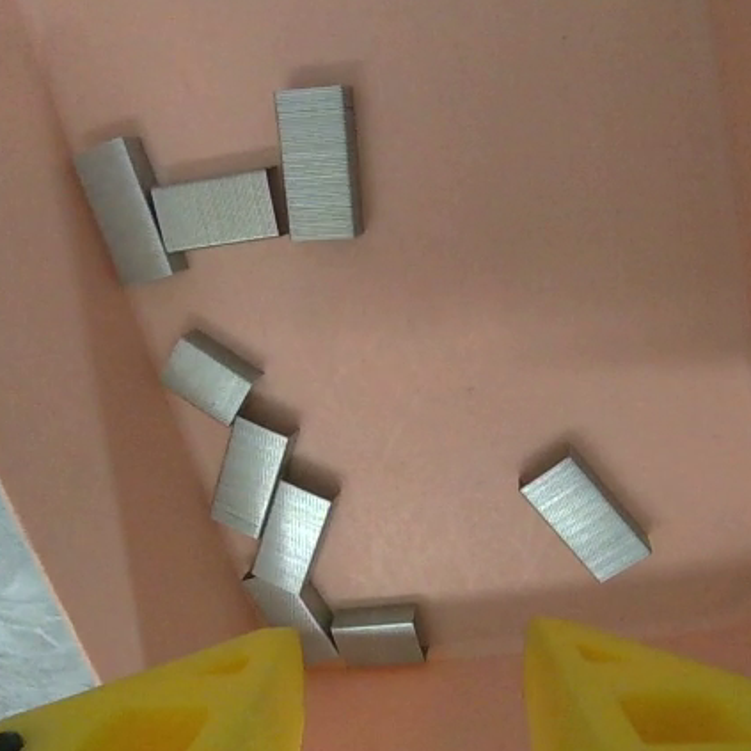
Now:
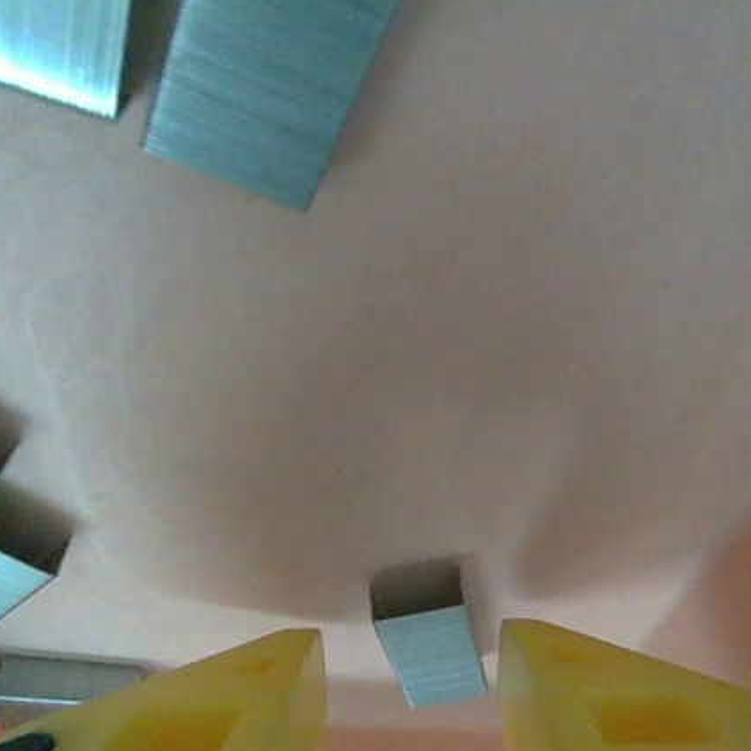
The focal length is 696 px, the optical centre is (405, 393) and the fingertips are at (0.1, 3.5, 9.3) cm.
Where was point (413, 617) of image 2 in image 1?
[545, 473]
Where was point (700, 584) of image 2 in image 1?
out of view
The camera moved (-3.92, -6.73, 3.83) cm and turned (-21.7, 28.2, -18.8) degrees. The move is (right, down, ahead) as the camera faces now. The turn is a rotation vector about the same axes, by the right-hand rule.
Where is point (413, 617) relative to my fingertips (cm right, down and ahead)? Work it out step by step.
Match in image 1: (545, 473)
Lens distortion: small
Corrected for the turn = (545, 473) rotated by (21.7, -28.2, 18.8) degrees = (207, 186)
Parallax in y = 186 - 617 = -431 px
Pixels from centre = 186 - 393 = -207 px
Depth = (focal length * move down - pixels from centre * move ahead) / parallax = (696 * (-6.73) - (-207) * 3.83) / (-431) = (-4684.08 - (-792.81)) / (-431) = -3891.27 / (-431) = 9.0 cm
Right of the camera = (x - centre x) * depth / focal length = (413 - 405) * 9.0 / 696 = 0.1 cm
Down from the camera = (y - centre y) * depth / focal length = (617 - 393) * 9.0 / 696 = 2.9 cm
Offset = (right, down, depth) - fingertips = (0.1, 2.9, 9.0) - (0.1, 3.5, 9.3) = (0.0, -0.6, -0.3) cm
Would the fingertips close on that exact spot? yes
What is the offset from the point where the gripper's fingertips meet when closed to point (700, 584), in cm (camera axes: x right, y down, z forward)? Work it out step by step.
Match in image 1: out of view, so can't triangulate
Estimated depth ~ 10.0 cm
Right of the camera = (x - centre x) * depth / focal length = (700 - 405) * 10.0 / 696 = 4.2 cm
Down from the camera = (y - centre y) * depth / focal length = (584 - 393) * 10.0 / 696 = 2.7 cm
Offset = (right, down, depth) - fingertips = (4.2, 2.7, 10.0) - (0.1, 3.5, 9.3) = (4.1, -0.8, 0.7) cm
Would the fingertips close on that exact spot? maybe
